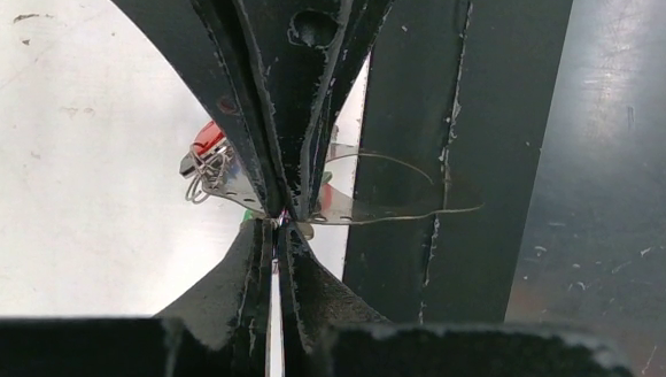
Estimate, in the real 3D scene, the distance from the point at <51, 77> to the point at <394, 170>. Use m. about 0.246 metres
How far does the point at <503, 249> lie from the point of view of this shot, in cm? about 38.0 centimetres
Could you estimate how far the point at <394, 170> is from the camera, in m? about 0.357 metres
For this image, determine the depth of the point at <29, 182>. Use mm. about 339 millimetres
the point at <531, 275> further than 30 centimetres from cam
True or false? true
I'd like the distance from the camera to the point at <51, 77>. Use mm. about 320 millimetres
